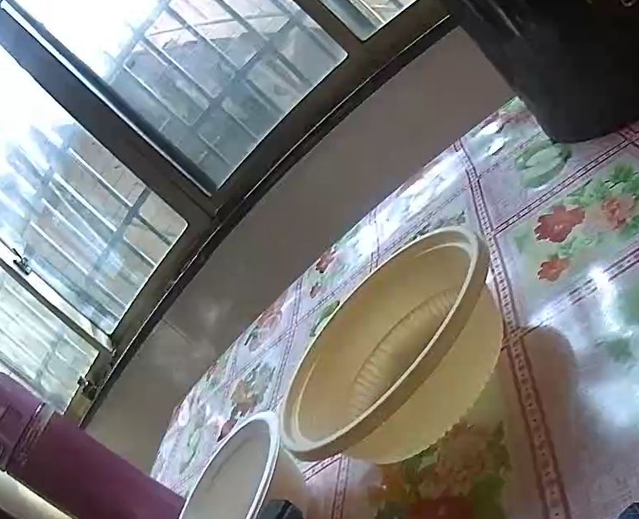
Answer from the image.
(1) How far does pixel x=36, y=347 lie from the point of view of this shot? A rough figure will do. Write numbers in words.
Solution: One hundred eighty-seven centimetres
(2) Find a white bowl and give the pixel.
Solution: x=226, y=493
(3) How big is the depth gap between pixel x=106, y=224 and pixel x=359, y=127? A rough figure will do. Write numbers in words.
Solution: Forty-three centimetres
